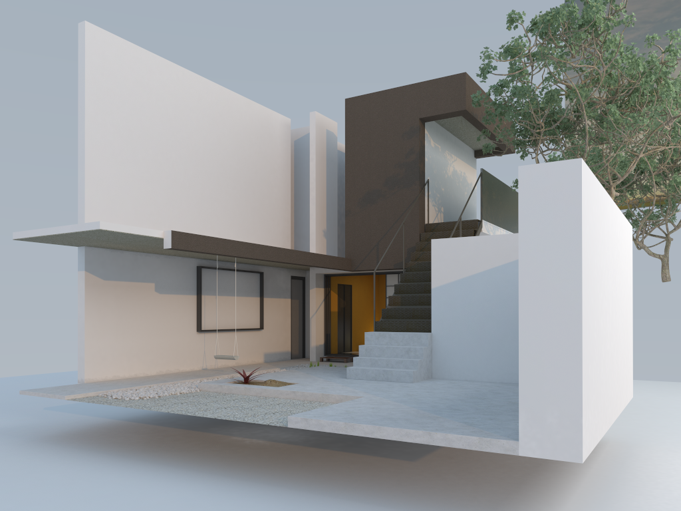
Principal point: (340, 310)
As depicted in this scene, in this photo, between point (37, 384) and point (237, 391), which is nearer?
point (237, 391)

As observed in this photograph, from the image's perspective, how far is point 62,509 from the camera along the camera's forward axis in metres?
5.40

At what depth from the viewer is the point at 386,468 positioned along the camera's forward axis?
6.84 metres

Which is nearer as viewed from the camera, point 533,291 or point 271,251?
point 533,291

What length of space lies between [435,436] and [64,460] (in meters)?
4.74

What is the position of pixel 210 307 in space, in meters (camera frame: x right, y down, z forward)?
(-2.61, -0.07, 11.78)

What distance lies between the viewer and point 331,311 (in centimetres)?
1418

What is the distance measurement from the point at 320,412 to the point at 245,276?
7007 millimetres

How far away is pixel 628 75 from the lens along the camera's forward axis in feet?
31.0

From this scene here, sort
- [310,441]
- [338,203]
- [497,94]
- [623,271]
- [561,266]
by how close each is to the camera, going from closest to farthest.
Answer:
[561,266], [623,271], [310,441], [497,94], [338,203]

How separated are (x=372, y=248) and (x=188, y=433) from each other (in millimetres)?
5663

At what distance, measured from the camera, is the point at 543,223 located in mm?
4687

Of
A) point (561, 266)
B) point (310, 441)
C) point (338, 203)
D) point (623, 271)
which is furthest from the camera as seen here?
point (338, 203)

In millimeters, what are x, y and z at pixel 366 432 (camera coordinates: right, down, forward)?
(247, 1136, 5512)

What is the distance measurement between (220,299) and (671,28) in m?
18.3

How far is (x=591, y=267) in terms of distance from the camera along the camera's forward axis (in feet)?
16.2

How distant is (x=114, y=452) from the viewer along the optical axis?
7642 millimetres

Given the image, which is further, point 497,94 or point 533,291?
point 497,94

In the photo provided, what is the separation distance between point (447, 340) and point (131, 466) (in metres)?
5.01

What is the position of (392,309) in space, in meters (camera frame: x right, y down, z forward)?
(0.92, -0.02, 10.31)

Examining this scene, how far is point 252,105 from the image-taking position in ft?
42.5

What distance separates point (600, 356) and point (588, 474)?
1.87 metres

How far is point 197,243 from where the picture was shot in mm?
8813
